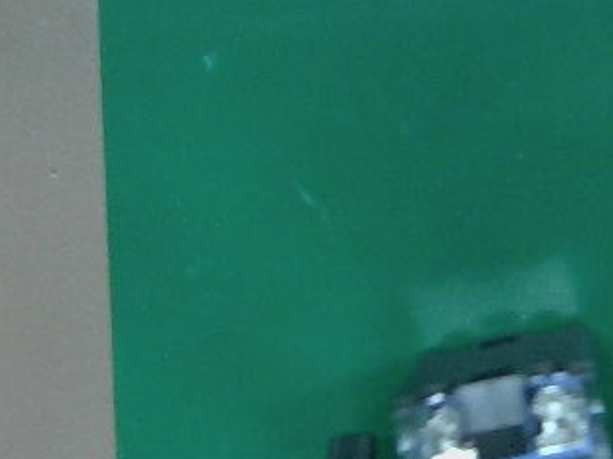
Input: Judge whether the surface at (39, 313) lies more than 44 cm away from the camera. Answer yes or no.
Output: No
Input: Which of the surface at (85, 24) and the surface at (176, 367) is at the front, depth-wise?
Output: surface at (176, 367)
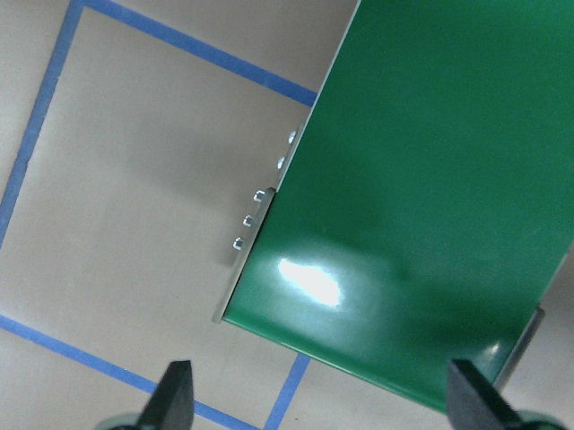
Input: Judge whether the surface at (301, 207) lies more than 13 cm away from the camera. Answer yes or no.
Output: Yes
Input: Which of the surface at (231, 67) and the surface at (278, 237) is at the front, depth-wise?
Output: surface at (278, 237)
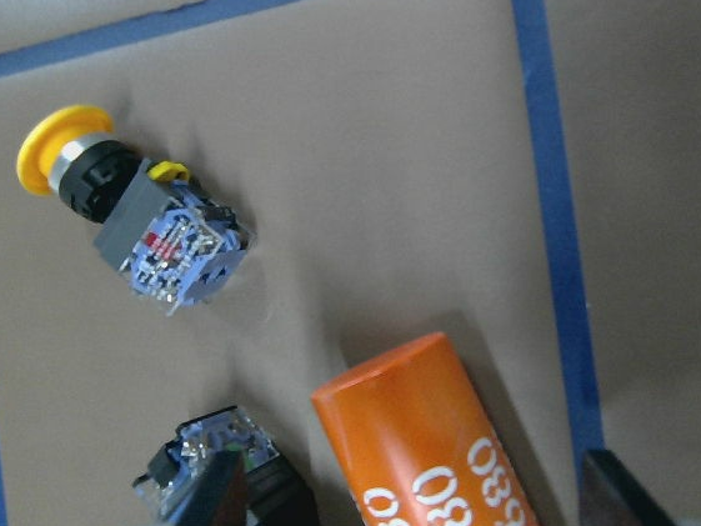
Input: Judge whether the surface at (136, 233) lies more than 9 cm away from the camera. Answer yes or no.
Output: Yes
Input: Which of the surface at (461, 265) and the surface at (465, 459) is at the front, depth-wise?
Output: surface at (465, 459)
